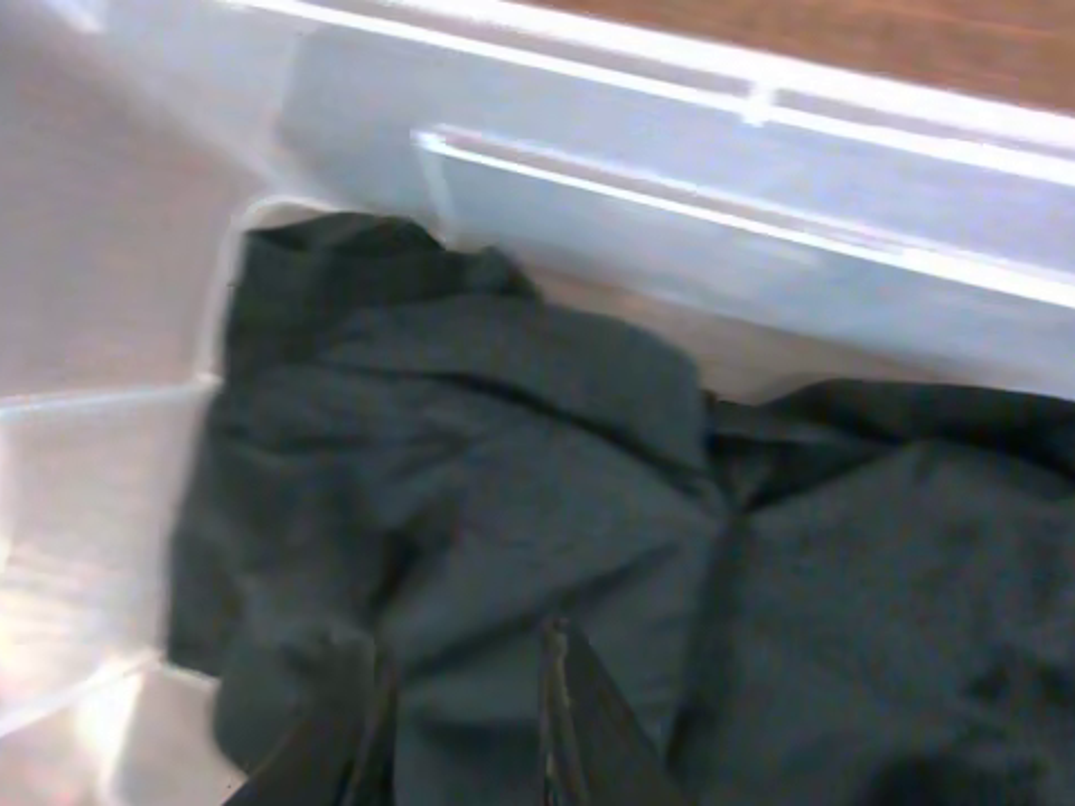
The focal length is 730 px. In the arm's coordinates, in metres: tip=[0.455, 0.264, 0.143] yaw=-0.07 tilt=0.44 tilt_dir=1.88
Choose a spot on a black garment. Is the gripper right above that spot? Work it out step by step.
Black garment: pixel (469, 516)
Spot straight below the gripper: (502, 531)
Error right in the image ≈ -0.009 m
Error up in the image ≈ 0.003 m
Image right, in the arm's axes = (cos(yaw), sin(yaw)) = (cos(-0.07), sin(-0.07)) = (0.998, -0.070)
Image up, in the arm's axes = (-sin(yaw), cos(yaw)) = (0.070, 0.998)
Move = error right × image right + error up × image up = -0.009 × (0.998, -0.070) + 0.003 × (0.070, 0.998) = (-0.009, 0.004) m
New position = tip + move = (0.455, 0.264) + (-0.009, 0.004) = (0.446, 0.268) m
Length of the move = √((-0.009)² + 0.004²) = 0.010 m
Lined up (within 0.02 m)? 0.010 < 0.02, so yes
